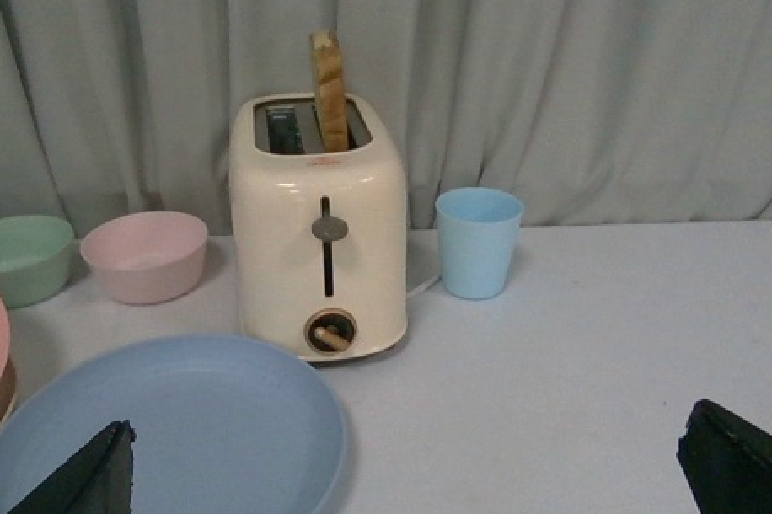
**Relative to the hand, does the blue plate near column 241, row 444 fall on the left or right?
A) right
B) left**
B)

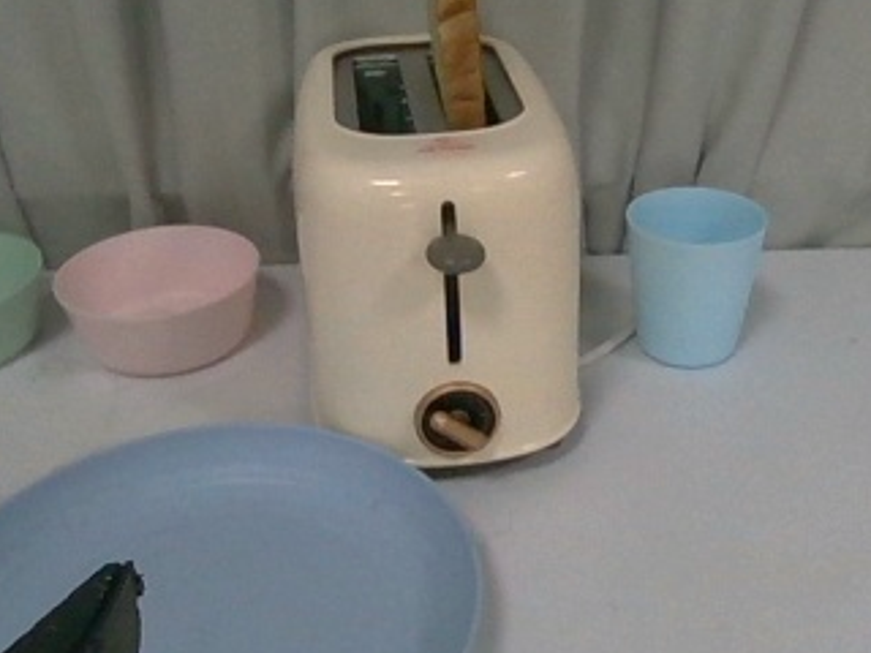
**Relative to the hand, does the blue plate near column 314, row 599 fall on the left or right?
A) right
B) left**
B)

